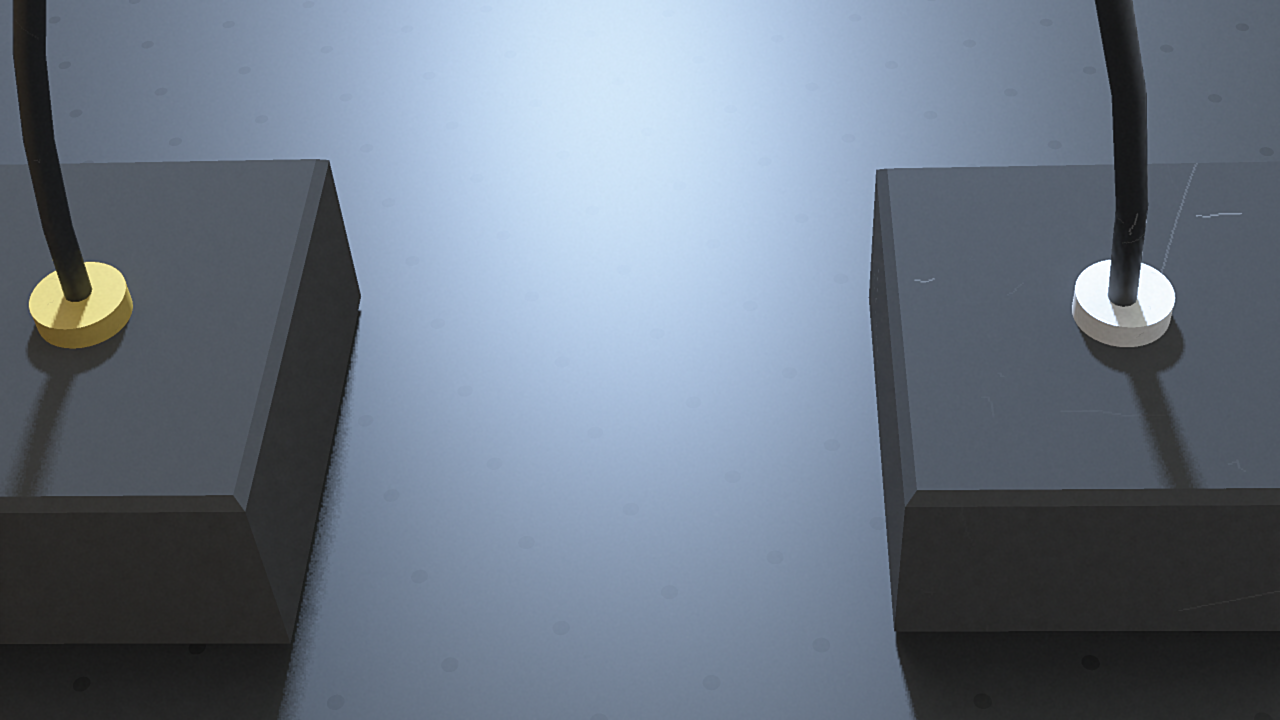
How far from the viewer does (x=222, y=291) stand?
0.33 meters

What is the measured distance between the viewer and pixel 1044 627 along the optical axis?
31.8cm

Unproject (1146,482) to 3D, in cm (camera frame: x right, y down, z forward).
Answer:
(8.4, 2.0, 29.3)

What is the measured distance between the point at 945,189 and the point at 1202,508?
8.5cm

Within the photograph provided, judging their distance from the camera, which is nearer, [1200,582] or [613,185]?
[1200,582]

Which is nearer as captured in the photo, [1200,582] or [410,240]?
[1200,582]

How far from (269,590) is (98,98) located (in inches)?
7.22

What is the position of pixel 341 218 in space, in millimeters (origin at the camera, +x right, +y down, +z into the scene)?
(-62, -30, 370)

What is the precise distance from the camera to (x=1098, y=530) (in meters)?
0.30

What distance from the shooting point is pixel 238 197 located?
0.35 meters

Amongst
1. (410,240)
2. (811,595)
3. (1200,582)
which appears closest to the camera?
(1200,582)

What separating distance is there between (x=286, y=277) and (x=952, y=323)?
12.4 centimetres

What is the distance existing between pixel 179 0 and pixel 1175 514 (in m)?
0.30

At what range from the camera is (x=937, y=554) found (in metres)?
0.30

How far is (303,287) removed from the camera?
1.109ft

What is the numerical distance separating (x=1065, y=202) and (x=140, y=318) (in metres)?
0.18

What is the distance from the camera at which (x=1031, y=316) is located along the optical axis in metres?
0.32

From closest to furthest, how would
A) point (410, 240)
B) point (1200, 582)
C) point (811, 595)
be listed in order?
1. point (1200, 582)
2. point (811, 595)
3. point (410, 240)

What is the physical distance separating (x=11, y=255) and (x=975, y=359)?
0.605 feet

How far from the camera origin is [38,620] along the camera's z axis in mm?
323

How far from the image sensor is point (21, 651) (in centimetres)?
33.0

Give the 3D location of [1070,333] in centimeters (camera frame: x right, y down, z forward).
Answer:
(7.7, -0.5, 31.7)
